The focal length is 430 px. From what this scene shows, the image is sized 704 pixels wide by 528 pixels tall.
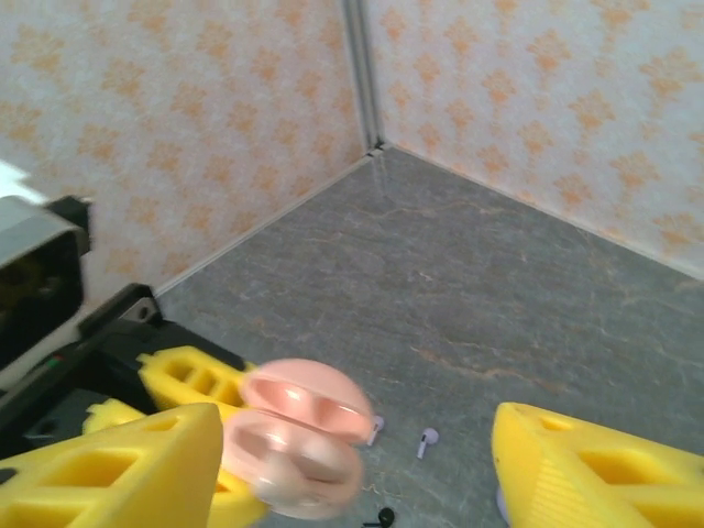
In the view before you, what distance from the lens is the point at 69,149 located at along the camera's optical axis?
58.4cm

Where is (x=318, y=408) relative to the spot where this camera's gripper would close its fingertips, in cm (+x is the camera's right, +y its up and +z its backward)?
(-1.4, -1.6, -5.5)

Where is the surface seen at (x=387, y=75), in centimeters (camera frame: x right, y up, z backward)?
(5.9, 35.0, -80.9)

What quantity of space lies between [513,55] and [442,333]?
39.6 centimetres

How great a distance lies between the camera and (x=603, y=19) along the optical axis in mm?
484

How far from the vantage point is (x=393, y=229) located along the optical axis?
697mm

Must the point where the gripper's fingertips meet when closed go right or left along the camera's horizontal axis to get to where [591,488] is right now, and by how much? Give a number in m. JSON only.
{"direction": "right", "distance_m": 0.032}

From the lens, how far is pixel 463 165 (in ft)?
2.567

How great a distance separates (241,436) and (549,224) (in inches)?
24.07

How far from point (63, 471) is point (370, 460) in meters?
0.425

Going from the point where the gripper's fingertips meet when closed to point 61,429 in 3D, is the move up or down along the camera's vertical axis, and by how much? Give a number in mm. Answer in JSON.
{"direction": "down", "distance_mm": 20}

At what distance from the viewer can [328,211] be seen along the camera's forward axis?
29.80 inches

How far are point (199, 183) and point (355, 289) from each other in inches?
13.32

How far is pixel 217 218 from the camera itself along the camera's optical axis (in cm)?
78.7

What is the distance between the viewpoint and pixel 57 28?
1.700ft

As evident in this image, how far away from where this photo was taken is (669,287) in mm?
532

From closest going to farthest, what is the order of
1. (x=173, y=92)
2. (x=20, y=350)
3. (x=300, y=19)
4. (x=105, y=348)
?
(x=20, y=350)
(x=105, y=348)
(x=173, y=92)
(x=300, y=19)

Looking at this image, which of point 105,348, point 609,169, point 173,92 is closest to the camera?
point 105,348

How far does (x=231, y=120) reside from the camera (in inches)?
28.26

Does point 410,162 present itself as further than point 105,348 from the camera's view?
Yes

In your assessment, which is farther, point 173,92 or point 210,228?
point 210,228

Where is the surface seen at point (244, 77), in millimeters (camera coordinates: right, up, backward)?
(-182, 298, -698)

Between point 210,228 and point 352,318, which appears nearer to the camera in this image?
point 352,318

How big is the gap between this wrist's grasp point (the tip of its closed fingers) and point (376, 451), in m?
0.397

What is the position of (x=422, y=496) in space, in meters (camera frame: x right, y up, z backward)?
(0.065, -0.229, -0.415)

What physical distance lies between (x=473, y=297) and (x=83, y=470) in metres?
0.543

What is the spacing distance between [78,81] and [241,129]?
24.5 centimetres
